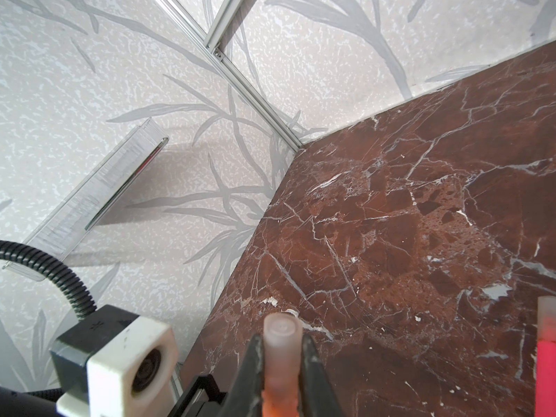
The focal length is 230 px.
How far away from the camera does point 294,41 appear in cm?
57.0

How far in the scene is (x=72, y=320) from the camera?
20.25 inches

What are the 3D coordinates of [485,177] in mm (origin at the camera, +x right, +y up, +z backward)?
(265, 37, -300)

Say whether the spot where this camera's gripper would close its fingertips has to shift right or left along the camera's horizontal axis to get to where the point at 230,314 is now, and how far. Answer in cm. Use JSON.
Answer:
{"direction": "left", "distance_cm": 11.0}

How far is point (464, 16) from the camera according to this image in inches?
15.57

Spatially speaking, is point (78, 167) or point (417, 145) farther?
point (78, 167)

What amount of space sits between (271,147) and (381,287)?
1.979 ft

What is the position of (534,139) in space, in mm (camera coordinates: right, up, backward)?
(309, 78, -283)

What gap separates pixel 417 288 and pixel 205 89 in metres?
0.70

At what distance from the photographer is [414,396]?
0.753 feet

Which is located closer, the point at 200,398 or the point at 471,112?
the point at 200,398

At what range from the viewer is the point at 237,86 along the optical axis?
737 mm

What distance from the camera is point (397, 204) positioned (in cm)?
37.6

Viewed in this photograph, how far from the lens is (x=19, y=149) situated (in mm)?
478

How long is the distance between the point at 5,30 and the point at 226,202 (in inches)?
22.01

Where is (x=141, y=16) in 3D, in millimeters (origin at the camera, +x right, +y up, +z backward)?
(-351, 464, -608)

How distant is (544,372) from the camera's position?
0.578ft

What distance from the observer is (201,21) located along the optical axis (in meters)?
0.65

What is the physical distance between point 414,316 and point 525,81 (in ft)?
1.15

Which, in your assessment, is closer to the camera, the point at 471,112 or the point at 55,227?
the point at 471,112

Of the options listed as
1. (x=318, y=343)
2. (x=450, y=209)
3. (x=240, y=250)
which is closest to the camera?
(x=450, y=209)

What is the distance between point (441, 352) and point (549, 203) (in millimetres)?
180

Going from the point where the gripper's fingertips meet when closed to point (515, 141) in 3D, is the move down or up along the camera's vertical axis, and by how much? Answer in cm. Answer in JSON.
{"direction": "up", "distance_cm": 13.1}

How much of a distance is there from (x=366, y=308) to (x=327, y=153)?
42.2 centimetres

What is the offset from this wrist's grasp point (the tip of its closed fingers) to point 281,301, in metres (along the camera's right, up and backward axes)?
(0.007, -0.114, -0.349)

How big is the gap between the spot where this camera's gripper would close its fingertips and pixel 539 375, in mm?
228

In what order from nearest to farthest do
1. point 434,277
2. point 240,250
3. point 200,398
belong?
point 200,398 → point 434,277 → point 240,250
